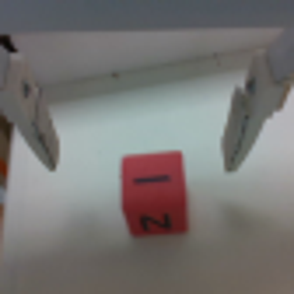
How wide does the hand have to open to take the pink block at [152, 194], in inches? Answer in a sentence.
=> The true width of the pink block at [152, 194] is 1.2 in.
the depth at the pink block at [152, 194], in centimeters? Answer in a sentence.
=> The distance from the camera to the pink block at [152, 194] is 18.8 cm.
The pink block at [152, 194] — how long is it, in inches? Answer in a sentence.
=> End to end, the pink block at [152, 194] spans about 1.7 in.
